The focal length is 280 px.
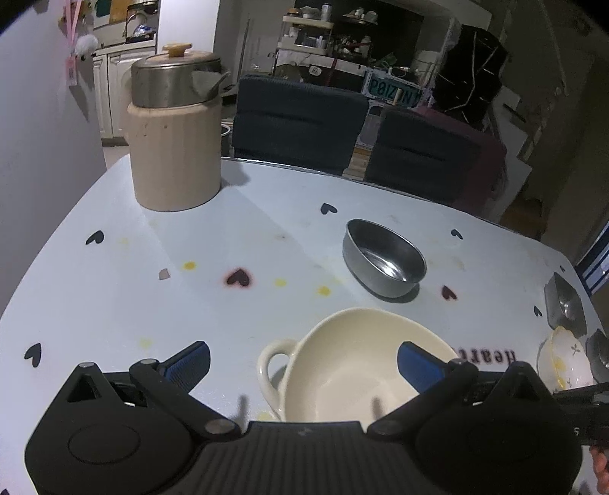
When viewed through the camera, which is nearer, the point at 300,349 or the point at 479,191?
the point at 300,349

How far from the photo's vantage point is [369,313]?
0.250m

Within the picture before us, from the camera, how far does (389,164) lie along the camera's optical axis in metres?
0.811

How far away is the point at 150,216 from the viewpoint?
349 mm

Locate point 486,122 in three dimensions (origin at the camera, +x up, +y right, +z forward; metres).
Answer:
(1.116, 1.295, 1.483)

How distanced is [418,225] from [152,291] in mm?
425

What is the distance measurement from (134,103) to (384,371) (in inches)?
16.68

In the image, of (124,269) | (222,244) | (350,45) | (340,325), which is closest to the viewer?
(340,325)

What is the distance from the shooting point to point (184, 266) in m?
0.311

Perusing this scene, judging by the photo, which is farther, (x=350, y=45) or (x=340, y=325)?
(x=350, y=45)

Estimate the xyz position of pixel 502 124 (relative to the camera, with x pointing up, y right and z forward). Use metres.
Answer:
(1.128, 1.447, 1.462)

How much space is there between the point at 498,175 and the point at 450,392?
8.077 feet

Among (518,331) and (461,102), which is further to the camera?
(461,102)

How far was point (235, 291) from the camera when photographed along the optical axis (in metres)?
0.305

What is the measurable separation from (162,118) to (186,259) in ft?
0.566

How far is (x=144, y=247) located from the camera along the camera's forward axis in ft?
1.031

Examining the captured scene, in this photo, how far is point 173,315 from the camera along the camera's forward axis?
10.62 inches

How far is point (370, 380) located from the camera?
0.259m

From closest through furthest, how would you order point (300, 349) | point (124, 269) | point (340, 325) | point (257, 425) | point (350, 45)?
point (257, 425) < point (300, 349) < point (340, 325) < point (124, 269) < point (350, 45)

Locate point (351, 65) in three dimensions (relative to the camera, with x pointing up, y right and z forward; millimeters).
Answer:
(1371, 304, 1429)

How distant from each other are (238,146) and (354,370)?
0.774 metres

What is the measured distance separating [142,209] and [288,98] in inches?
21.71

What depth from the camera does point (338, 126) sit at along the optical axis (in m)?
0.736
